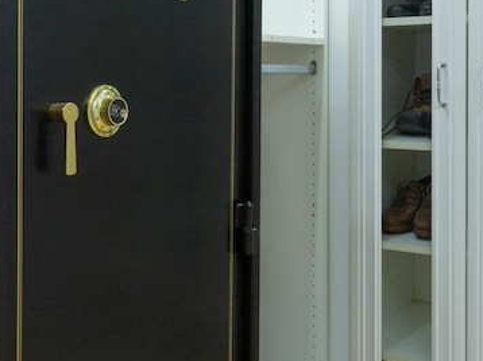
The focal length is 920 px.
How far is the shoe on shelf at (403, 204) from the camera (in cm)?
243.8
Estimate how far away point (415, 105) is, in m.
2.396
